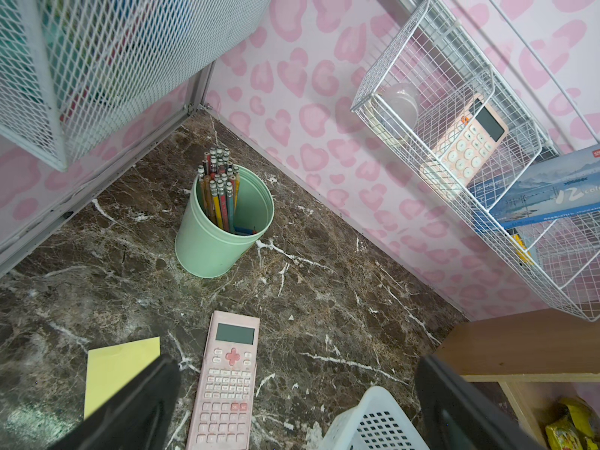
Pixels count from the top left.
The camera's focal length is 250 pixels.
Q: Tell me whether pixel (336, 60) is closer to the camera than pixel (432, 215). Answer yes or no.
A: yes
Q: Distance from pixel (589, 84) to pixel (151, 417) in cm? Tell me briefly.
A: In the real scene, pixel (151, 417) and pixel (589, 84) are separated by 61 centimetres, point to point.
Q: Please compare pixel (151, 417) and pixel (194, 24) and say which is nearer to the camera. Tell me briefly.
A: Of pixel (194, 24) and pixel (151, 417), the one nearer the lens is pixel (151, 417).
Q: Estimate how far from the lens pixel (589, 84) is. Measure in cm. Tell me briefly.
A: Along the camera's viewing axis, pixel (589, 84) is 38 centimetres out.
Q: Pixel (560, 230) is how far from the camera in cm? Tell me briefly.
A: Pixel (560, 230) appears at a camera distance of 53 centimetres.
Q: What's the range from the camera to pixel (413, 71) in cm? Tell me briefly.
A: From the lens, pixel (413, 71) is about 43 centimetres away.
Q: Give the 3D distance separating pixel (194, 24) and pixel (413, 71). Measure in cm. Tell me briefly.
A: In the real scene, pixel (194, 24) and pixel (413, 71) are separated by 36 centimetres, point to point.
